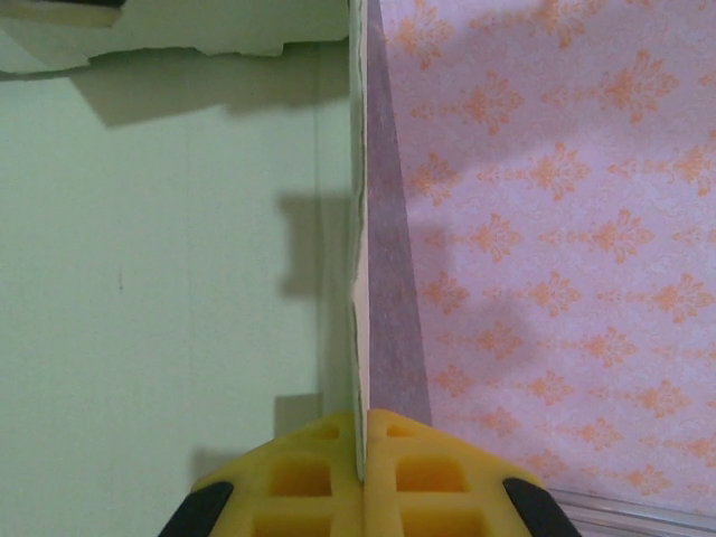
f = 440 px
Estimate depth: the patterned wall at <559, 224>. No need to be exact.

~18 in

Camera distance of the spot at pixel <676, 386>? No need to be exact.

~20 in

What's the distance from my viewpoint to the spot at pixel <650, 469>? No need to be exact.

~22 in

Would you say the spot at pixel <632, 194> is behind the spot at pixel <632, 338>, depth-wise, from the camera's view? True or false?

False

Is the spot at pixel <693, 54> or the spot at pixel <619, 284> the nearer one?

The spot at pixel <693, 54>

